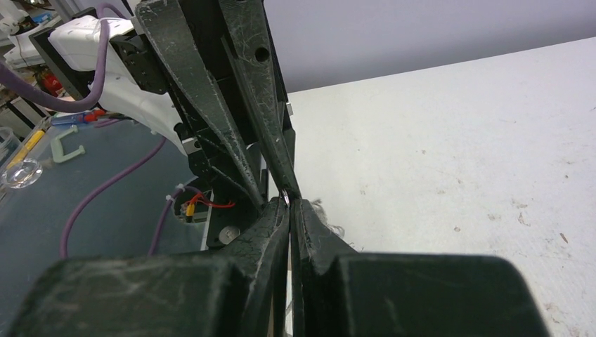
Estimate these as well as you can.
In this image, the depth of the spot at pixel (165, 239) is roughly 44.4 centimeters.
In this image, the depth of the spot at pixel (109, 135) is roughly 65.7 centimeters.
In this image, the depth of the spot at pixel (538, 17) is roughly 59.5 centimeters.
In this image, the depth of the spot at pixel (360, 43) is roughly 62.1 centimeters.
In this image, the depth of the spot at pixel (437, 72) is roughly 60.3 centimeters.
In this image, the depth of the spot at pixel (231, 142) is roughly 15.4 centimeters.
